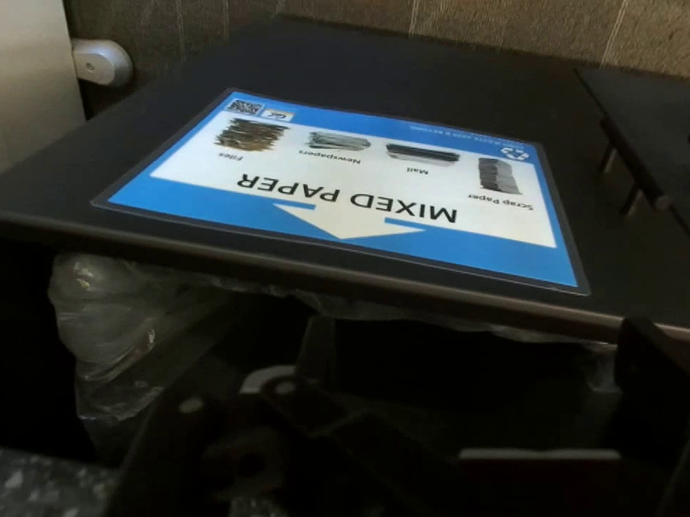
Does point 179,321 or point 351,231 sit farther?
point 179,321

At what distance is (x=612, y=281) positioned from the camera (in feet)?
1.000

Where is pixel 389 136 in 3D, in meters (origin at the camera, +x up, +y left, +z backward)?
(0.104, -0.038, -0.449)

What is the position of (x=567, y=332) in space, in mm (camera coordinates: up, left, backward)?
(-41, -125, -289)

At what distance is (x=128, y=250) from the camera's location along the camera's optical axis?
307mm

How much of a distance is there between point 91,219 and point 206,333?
198mm

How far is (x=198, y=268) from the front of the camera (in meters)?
0.307

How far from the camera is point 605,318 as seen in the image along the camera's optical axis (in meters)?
0.280

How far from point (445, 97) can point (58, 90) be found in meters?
0.694

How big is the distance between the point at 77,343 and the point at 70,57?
73.3 centimetres

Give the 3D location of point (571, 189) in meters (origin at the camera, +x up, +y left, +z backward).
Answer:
(0.054, -0.177, -0.400)

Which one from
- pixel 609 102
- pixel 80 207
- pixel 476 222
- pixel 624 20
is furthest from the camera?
pixel 624 20

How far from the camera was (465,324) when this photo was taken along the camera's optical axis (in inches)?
12.03

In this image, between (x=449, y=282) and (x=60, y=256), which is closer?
(x=449, y=282)

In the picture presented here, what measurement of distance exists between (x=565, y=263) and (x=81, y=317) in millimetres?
321

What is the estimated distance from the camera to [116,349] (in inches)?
16.02

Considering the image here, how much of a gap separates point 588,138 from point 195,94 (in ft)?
1.226

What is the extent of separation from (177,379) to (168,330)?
52 mm

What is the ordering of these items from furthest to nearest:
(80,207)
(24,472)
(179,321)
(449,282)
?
(179,321) > (80,207) > (449,282) > (24,472)

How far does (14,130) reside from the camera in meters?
0.834

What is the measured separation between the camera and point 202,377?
0.490 metres

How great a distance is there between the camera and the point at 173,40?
0.919 meters

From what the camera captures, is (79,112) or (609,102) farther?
(79,112)
